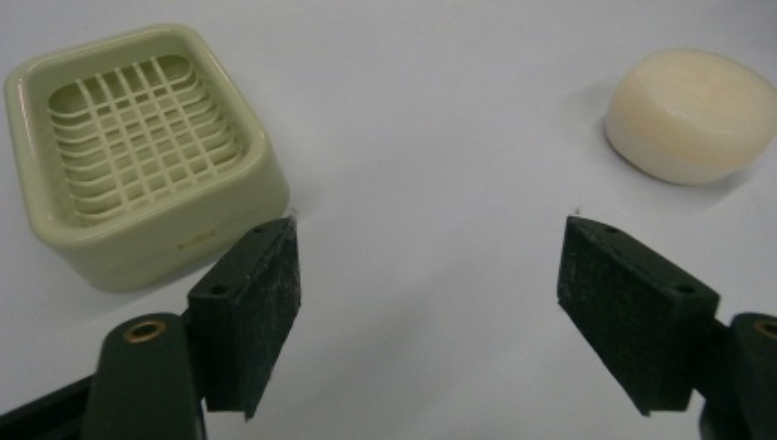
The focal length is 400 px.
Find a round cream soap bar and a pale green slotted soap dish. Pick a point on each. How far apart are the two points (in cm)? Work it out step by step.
Round cream soap bar: at (691, 112), depth ~ 17.0 cm
Pale green slotted soap dish: at (153, 178), depth ~ 16.2 cm
Gap in the image plane ~ 22.9 cm
Depth gap = 17.0 - 16.2 = 0.8 cm
Distance = sqrt(gap in the image plane**2 + depth gap**2) = sqrt(22.9**2 + 0.8**2) = 22.9 cm
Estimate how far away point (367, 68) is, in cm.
23.6
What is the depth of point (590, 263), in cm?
8.7
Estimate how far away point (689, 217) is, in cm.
17.9
